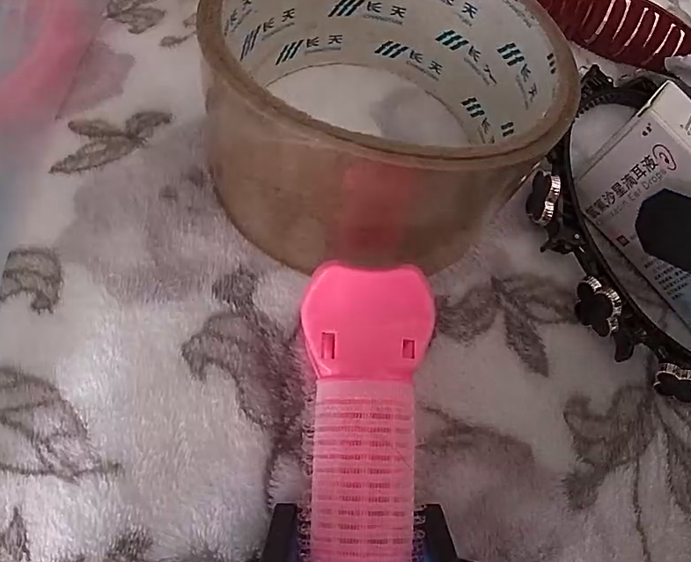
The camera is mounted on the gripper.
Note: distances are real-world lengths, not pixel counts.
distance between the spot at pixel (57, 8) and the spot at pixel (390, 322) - 0.137 m
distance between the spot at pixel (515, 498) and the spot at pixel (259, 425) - 0.067 m
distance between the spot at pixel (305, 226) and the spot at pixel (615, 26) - 0.161 m
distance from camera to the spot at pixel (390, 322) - 0.108 m
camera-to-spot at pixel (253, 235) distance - 0.135 m
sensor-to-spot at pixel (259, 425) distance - 0.120 m
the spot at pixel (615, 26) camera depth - 0.180 m
